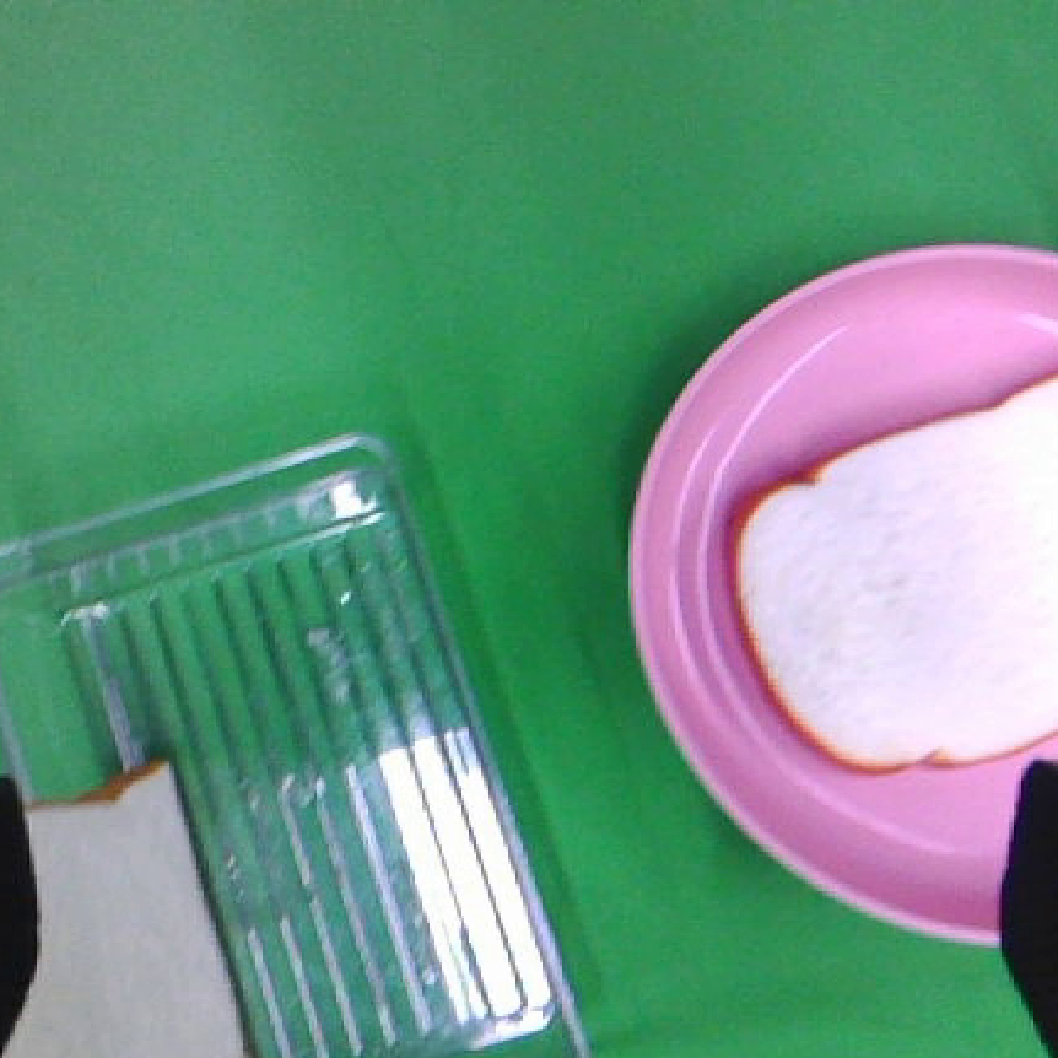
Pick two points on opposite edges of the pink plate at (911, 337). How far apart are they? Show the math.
True size: about 20.5 cm
Edges: (969, 246), (969, 941)
Apparent size = 941 - 246 = 695 px
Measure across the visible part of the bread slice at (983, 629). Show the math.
True size: about 10.0 cm
Edges: (912, 430), (1024, 744)
Apparent size = sqrt((1024 - 912)^2 + (744 - 430)^2) = 333 px
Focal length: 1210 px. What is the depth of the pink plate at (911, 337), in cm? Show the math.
Depth = focal length * true size / apparent size = 1210 * 20.5 / 695 = 35.7 cm
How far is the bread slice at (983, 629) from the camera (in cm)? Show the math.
Depth = focal length * true size / apparent size = 1210 * 10.0 / 333 = 36.3 cm
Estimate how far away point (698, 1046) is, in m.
0.380
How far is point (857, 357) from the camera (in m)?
0.392
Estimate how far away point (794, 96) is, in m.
0.411
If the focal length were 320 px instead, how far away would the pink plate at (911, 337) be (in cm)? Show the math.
Depth = focal length * true size / apparent size = 320 * 20.5 / 695 = 9.4 cm
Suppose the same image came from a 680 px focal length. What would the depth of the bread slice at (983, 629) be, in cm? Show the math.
Depth = focal length * true size / apparent size = 680 * 10.0 / 333 = 20.4 cm
